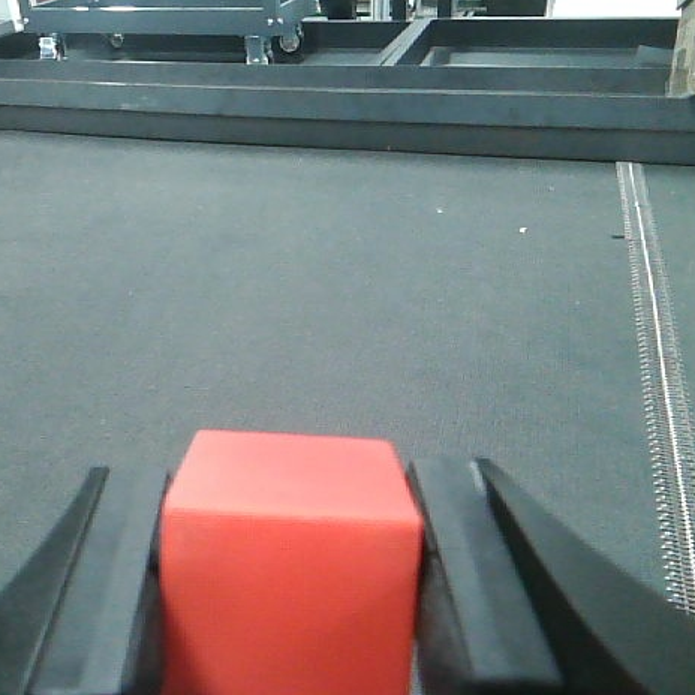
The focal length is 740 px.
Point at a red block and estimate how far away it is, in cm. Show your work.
Position in the image: (291, 533)
Endpoints: (161, 563), (418, 563)
Size in pixels = 418 - 161 = 257 px
Real size ≈ 3.2 cm
Distance from the camera = focal length * real size / size in pixels = 740 * 3.2 / 257 = 9.2 cm
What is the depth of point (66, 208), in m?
0.88
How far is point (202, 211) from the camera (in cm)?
85.3
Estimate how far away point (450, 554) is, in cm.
8.8
